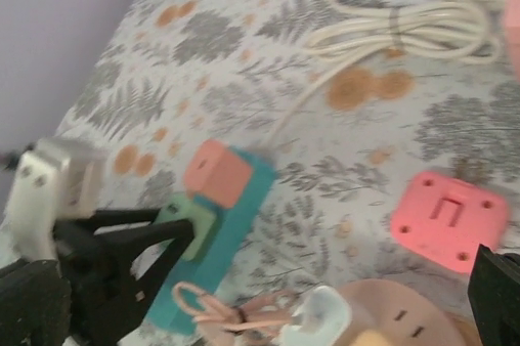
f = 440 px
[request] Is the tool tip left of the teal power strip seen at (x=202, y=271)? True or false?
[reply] False.
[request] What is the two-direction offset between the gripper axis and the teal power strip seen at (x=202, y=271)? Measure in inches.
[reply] The gripper should go 2.4 in left and 7.1 in down.
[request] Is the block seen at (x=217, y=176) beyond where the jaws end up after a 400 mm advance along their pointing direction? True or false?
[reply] False.
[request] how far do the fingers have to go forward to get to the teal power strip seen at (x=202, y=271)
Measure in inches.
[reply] It's 7.5 in.
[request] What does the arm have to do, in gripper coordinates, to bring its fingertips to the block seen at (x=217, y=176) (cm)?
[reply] Using the gripper's own axes, the move from the fingertips to the block seen at (x=217, y=176) is 4.8 cm left, 10.9 cm down and 21.9 cm forward.
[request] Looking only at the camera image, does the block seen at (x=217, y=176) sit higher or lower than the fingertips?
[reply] In the camera image, the block seen at (x=217, y=176) appears higher than the fingertips.
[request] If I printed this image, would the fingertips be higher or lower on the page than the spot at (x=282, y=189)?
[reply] The fingertips are lower in the image.
